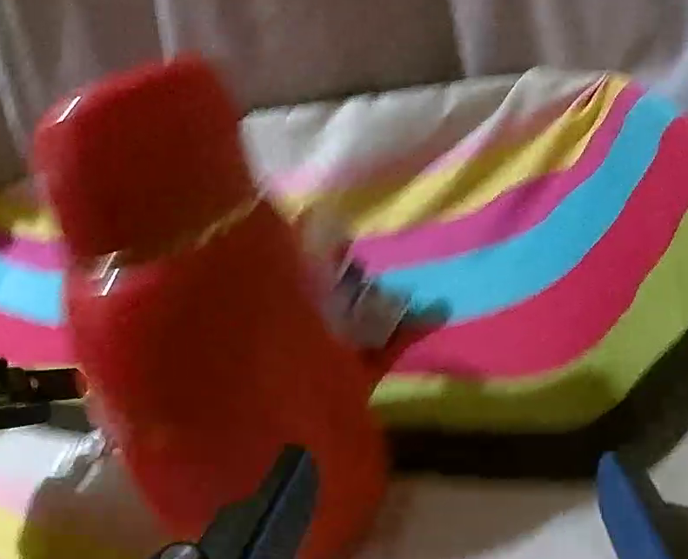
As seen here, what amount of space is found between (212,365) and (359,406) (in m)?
0.072

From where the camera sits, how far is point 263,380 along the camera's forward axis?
0.630 feet

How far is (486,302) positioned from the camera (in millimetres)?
396

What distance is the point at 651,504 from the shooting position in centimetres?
8.0

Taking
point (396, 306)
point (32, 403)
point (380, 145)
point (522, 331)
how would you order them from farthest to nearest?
point (380, 145), point (396, 306), point (522, 331), point (32, 403)

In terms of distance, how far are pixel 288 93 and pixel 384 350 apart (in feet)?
0.841

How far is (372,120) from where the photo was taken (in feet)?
1.506

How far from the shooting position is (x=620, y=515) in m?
0.089

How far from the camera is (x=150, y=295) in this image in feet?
0.577

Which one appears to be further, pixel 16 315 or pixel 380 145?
pixel 16 315

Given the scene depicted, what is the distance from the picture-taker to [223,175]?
181mm

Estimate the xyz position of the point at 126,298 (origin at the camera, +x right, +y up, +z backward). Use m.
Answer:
(-0.076, -0.005, -0.176)

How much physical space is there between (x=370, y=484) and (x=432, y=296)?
222 mm

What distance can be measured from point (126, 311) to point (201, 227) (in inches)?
1.53

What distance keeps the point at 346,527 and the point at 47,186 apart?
192 mm

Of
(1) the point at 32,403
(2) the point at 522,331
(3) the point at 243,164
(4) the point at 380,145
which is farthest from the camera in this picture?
(4) the point at 380,145

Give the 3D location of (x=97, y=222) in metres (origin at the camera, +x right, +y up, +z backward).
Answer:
(-0.086, 0.020, -0.172)

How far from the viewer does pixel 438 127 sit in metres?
0.445

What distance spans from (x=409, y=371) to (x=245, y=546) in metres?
0.290

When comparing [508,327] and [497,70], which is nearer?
[508,327]

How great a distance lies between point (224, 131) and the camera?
17.9cm

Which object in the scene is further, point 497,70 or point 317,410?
point 497,70

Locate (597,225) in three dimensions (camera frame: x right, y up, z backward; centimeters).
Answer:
(16.1, 3.7, -31.7)
